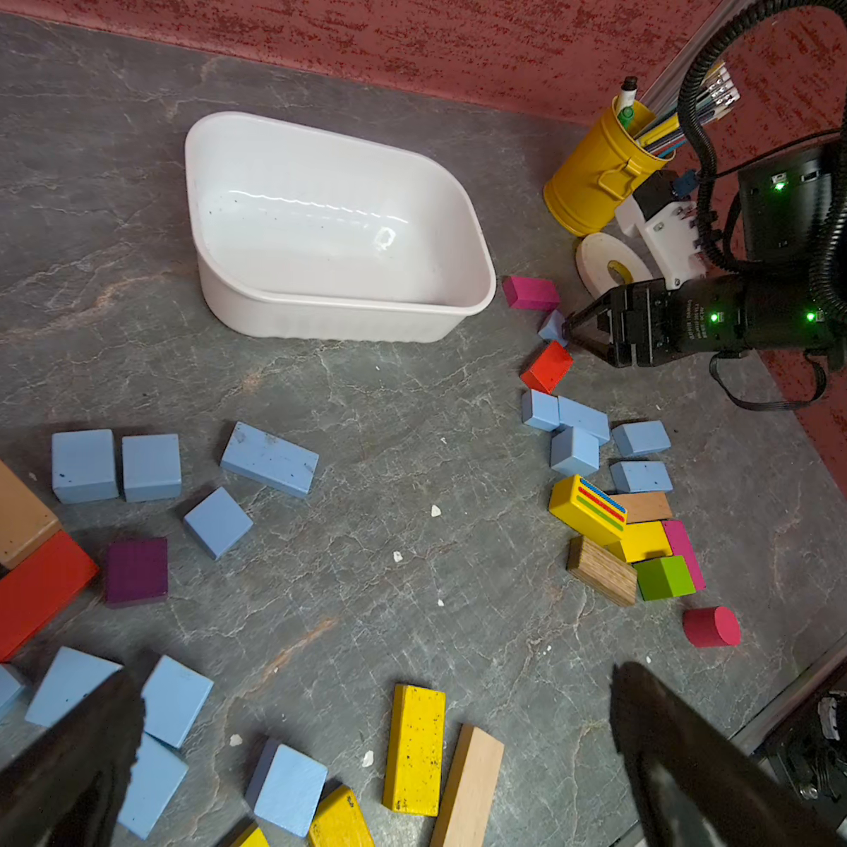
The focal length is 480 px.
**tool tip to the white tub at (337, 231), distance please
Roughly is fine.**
41 centimetres

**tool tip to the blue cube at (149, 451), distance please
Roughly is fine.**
23 centimetres

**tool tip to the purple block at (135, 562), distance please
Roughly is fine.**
20 centimetres

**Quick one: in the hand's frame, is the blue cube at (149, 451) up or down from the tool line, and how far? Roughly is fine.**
5 centimetres down

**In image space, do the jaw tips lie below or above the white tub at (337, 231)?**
below

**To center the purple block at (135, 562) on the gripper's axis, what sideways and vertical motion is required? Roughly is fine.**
13 centimetres left; 9 centimetres down

